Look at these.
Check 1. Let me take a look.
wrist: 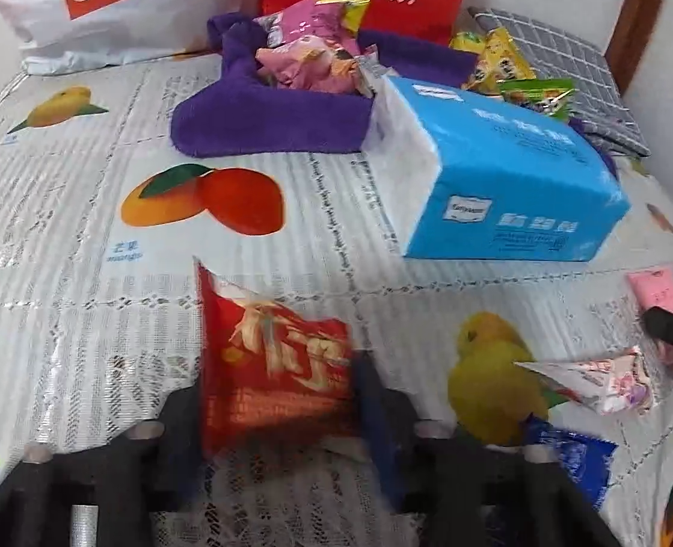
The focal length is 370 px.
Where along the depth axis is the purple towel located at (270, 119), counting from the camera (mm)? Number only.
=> 194
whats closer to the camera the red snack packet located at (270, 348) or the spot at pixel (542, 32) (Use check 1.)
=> red snack packet located at (270, 348)
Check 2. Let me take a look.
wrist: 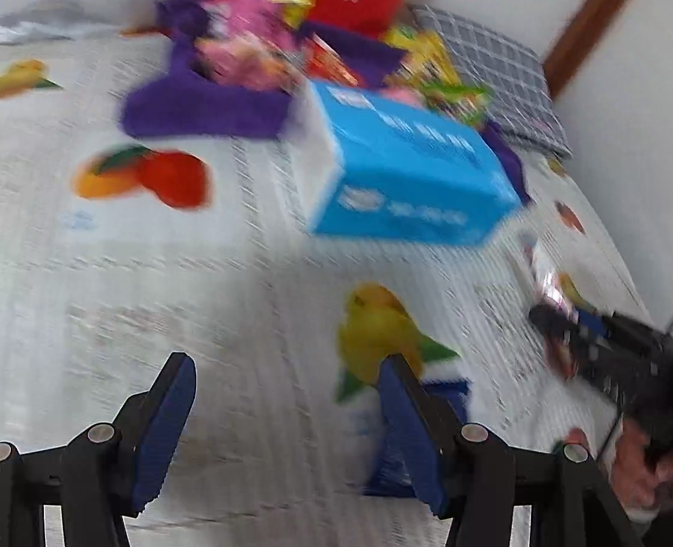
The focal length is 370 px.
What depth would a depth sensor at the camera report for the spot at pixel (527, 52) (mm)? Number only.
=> 560
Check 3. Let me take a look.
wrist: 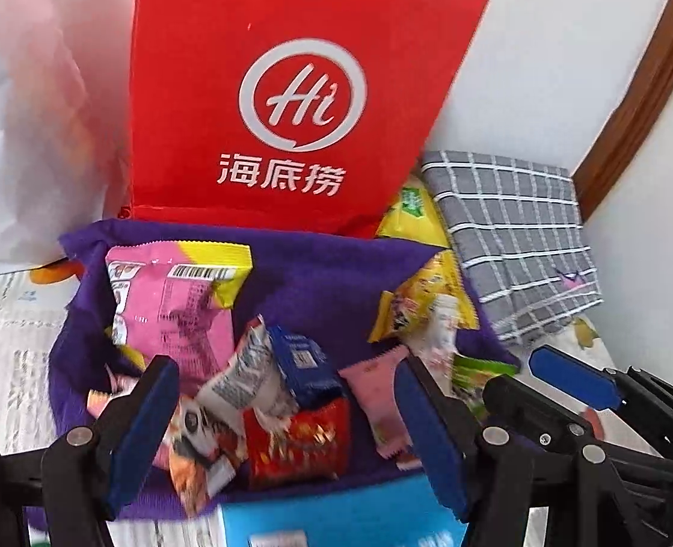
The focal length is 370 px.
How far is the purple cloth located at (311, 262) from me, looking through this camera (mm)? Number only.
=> 323
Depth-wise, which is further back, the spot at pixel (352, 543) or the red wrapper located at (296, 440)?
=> red wrapper located at (296, 440)
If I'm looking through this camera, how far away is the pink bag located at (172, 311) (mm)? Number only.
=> 187
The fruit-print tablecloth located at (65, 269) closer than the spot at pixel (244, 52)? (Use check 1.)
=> yes
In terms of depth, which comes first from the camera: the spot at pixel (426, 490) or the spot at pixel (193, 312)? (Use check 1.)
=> spot at pixel (426, 490)
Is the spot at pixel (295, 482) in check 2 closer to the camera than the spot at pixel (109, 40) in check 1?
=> yes
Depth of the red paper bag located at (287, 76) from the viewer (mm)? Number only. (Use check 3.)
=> 206
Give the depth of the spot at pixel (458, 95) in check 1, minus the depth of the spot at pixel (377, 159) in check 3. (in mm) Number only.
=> -101
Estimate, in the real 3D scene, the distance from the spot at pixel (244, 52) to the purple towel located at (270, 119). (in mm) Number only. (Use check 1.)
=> 67
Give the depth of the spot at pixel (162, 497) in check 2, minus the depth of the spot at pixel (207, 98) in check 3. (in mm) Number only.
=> -92
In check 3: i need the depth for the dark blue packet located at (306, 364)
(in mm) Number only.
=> 233
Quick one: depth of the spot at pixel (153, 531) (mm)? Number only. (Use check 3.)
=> 154
